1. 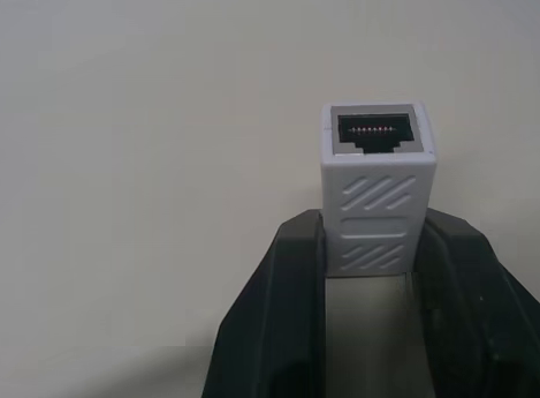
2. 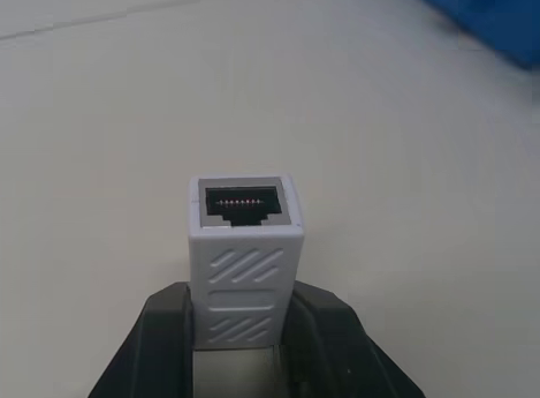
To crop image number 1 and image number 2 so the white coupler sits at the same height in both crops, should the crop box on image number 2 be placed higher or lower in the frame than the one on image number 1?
lower
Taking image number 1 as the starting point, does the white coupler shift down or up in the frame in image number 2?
down
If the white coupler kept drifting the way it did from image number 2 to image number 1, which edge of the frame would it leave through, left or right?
right
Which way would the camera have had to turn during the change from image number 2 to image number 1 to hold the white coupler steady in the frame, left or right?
right
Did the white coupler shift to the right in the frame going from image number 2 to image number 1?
yes
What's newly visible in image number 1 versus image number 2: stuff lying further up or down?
down
